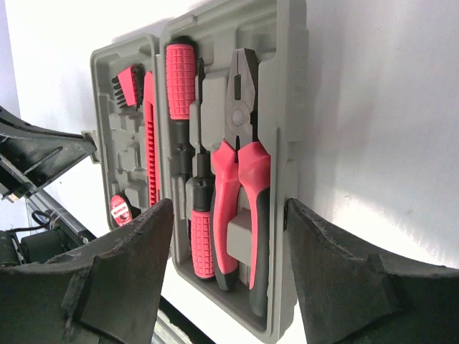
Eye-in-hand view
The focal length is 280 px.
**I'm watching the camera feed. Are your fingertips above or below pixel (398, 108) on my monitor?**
below

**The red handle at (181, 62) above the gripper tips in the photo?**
yes

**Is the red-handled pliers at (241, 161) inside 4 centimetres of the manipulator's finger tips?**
yes

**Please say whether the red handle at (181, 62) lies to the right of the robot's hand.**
no

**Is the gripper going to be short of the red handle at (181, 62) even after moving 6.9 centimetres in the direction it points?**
yes

